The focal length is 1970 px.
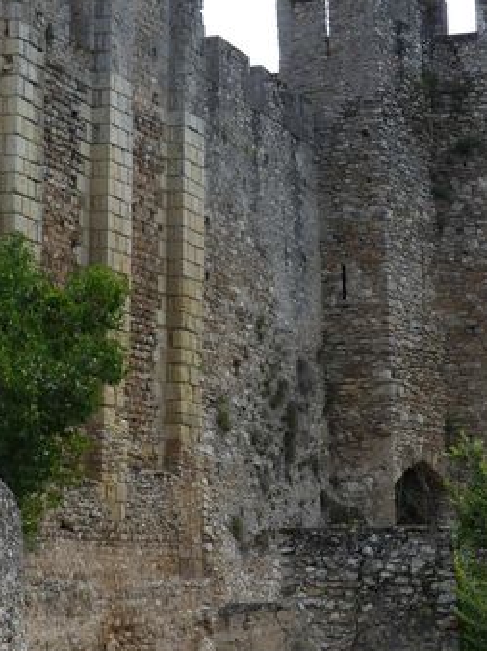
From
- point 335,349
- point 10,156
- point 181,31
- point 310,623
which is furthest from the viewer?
point 335,349

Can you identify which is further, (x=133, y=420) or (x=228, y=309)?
(x=228, y=309)

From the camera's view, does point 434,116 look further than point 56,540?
Yes

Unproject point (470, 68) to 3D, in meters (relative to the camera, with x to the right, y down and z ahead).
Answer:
(3.70, -4.18, 31.90)

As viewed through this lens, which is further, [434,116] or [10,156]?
[434,116]

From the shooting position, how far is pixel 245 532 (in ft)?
84.2

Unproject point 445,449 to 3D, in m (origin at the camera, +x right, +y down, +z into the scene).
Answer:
(3.14, 1.92, 30.69)

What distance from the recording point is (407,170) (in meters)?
30.8

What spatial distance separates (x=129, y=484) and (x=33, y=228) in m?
3.31

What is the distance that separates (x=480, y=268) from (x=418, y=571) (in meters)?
16.2

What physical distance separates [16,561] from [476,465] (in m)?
9.42

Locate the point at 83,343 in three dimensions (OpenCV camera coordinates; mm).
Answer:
(-1406, 160, 17371)

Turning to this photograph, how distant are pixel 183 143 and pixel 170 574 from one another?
496 centimetres

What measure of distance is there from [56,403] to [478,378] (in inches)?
598

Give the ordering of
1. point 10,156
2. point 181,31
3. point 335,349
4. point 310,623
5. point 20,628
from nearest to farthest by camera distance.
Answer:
1. point 20,628
2. point 310,623
3. point 10,156
4. point 181,31
5. point 335,349

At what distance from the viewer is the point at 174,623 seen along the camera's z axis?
2195 cm

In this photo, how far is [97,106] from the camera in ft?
69.2

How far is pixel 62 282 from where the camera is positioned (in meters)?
20.2

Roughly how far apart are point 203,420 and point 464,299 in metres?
8.09

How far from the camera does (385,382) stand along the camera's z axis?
29376mm

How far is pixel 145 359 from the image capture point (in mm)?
22041

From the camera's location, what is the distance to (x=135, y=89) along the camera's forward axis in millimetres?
21984

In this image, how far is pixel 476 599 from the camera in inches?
664
